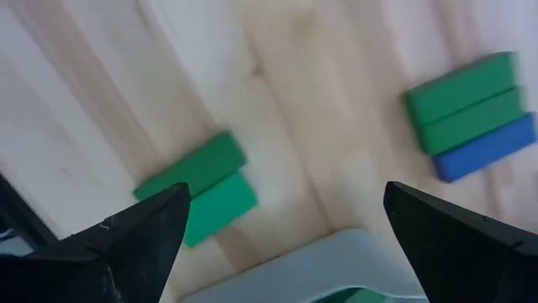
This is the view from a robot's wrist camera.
To line up with the gripper, should the green block near (215, 161) travel right or left across the picture?
Right.

Pretend the robot grabs the green block near (215, 161) and brings it to the blue block near (501, 142). Does the gripper carry it left or right in the frame?
Right.

